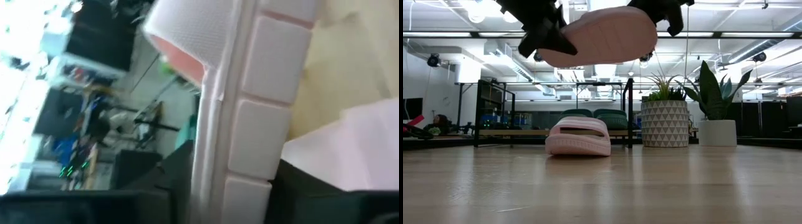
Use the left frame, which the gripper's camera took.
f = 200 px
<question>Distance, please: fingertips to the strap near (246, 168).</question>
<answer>Distance is 4.4 cm.</answer>
